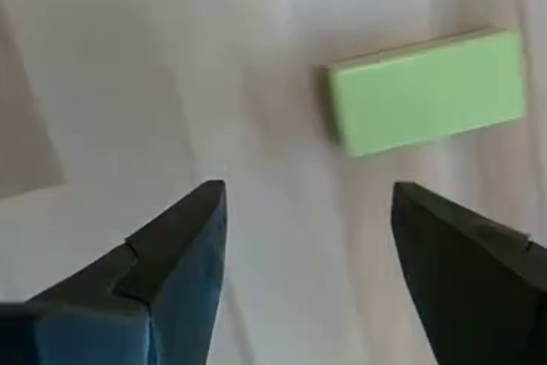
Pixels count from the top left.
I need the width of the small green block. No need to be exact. 32 millimetres
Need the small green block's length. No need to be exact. 66 millimetres
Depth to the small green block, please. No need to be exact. 155 millimetres
